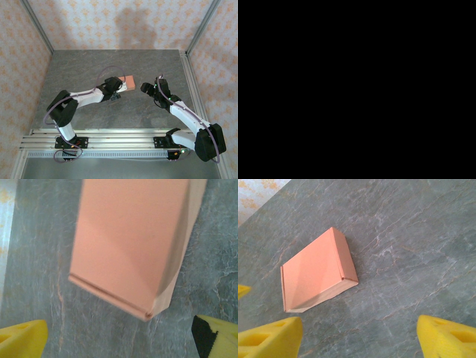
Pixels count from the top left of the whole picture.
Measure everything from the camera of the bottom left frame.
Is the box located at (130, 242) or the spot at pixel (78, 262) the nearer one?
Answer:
The box located at (130, 242) sits closer.
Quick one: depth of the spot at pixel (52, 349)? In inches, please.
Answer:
I'd estimate 10.8in.
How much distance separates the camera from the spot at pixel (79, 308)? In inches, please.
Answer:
It's 8.7in away.
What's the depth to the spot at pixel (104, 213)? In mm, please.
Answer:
129mm or so.
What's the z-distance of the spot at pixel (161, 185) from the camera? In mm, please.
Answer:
Approximately 98mm.
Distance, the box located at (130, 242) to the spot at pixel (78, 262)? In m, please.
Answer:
About 0.066m.
